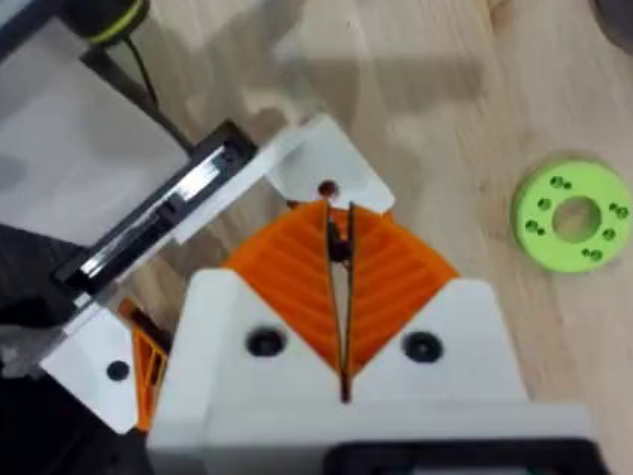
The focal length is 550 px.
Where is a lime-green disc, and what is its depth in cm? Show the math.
Position in the image: (566, 181)
Edge pixels: (514, 215), (632, 215)
Apparent size = 632 - 514 = 118 px
Real size ~ 9.0 cm
Depth = focal length * real size / apparent size = 550 * 9.0 / 118 = 41.9 cm
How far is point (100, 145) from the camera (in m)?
0.190
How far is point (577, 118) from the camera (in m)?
0.418
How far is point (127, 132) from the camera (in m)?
0.199
